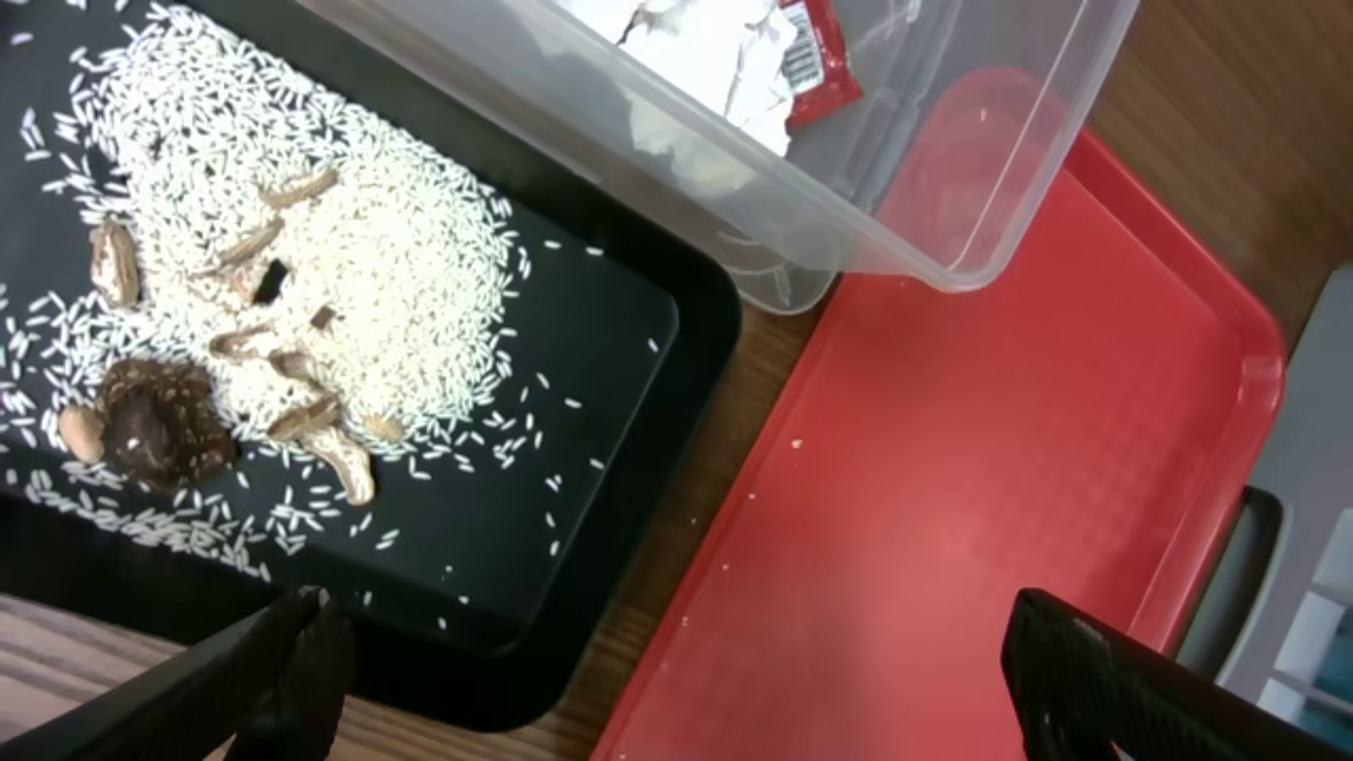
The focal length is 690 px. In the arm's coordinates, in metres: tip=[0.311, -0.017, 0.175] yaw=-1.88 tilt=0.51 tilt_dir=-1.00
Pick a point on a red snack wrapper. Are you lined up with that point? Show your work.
Red snack wrapper: pixel (819, 75)
Where the gripper would land: (517, 437)
Gap right in the picture: about 0.121 m
Gap up in the picture: about 0.149 m
Picture right, in the arm's axes = (cos(yaw), sin(yaw)) = (cos(-1.88), sin(-1.88)) = (-0.304, -0.953)
Picture up, in the arm's axes = (-sin(yaw), cos(yaw)) = (0.953, -0.304)
Move = gap right * picture right + gap up * picture up = 0.121 * (-0.304, -0.953) + 0.149 * (0.953, -0.304) = (0.105, -0.161) m
Goal = tip + move = (0.311, -0.017) + (0.105, -0.161) = (0.416, -0.178) m
Distance to move = sqrt(0.105^2 + (-0.161)^2) = 0.192 m
Lined up (within 0.02 m)? 0.192 >= 0.02, so no
